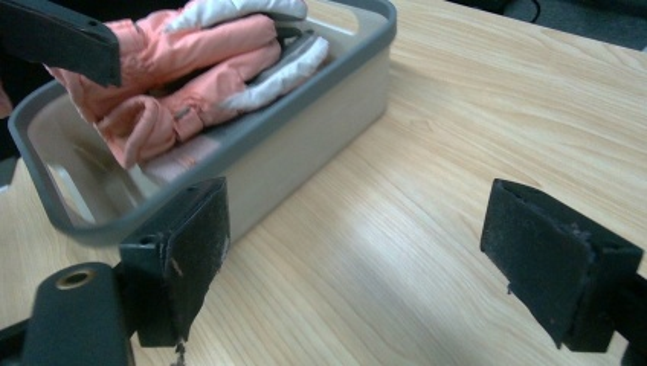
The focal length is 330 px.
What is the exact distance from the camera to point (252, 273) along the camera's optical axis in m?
0.235

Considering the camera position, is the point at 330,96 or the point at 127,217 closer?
the point at 127,217

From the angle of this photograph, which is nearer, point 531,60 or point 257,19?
point 257,19

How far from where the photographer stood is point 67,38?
4.89 inches

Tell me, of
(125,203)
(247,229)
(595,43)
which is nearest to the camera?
(247,229)

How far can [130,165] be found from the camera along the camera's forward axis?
0.256 metres

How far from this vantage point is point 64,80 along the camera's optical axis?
221 millimetres

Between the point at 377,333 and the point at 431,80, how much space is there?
0.242m

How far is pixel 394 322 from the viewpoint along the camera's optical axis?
0.653 feet

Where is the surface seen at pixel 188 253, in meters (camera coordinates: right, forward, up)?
(-0.028, 0.070, -0.015)

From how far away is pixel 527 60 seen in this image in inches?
12.59

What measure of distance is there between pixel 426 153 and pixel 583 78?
0.535 ft

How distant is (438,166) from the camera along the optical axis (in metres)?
0.262

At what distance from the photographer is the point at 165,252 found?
0.062 m

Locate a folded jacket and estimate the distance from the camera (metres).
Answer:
(189, 69), 0.262 metres

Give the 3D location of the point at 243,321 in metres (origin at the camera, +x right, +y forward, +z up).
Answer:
(-0.052, 0.216, -0.090)

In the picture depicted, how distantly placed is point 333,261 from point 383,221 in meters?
0.047

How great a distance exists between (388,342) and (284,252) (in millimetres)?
92

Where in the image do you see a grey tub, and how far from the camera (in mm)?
[321, 99], 226 mm
